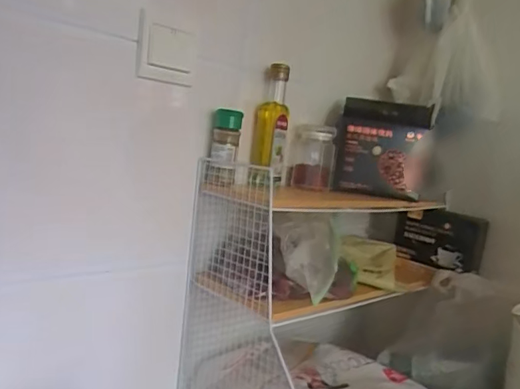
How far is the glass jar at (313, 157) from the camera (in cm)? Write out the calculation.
Edge pixels: (316, 124), (310, 189)
Physical span ≈ 10.7 cm
Span in pixels = √((316 − 310)² + (189 − 124)²) = 65 px
Focal length ≈ 490 px
Distance = focal length × physical span ÷ span in pixels = 490 × 10.7 ÷ 65 = 80.7 cm
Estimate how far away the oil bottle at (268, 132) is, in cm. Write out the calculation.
Edge pixels: (276, 62), (262, 183)
Physical span ≈ 19.0 cm
Span in pixels = √((276 − 262)² + (183 − 62)²) = 122 px
Distance = focal length × physical span ÷ span in pixels = 490 × 19.0 ÷ 122 = 76.3 cm
